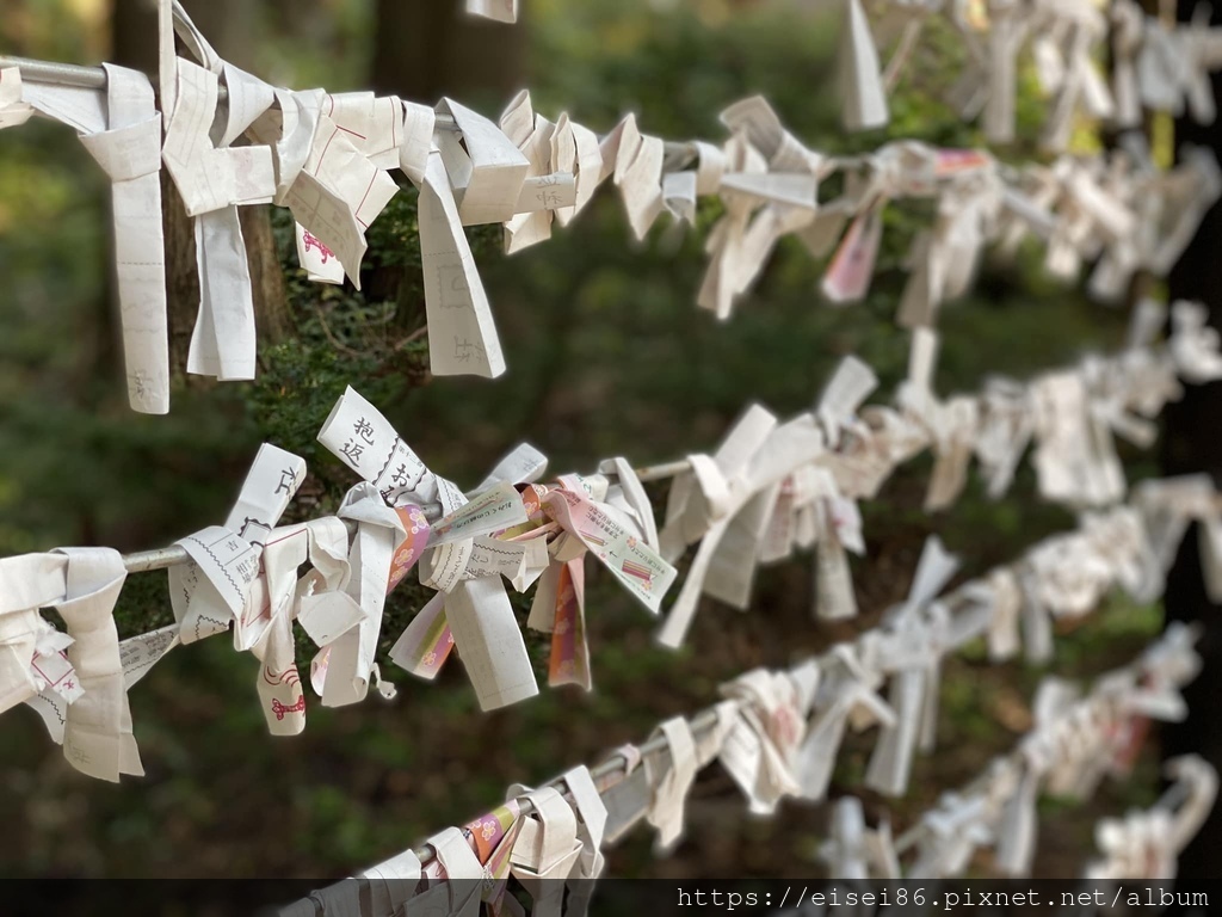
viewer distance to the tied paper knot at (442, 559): 66.6 cm
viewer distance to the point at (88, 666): 59.8 cm
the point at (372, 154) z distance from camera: 63.9 cm
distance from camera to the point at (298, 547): 62.7 cm
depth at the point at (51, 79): 57.6 cm
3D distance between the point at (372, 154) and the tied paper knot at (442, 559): 14.8 cm
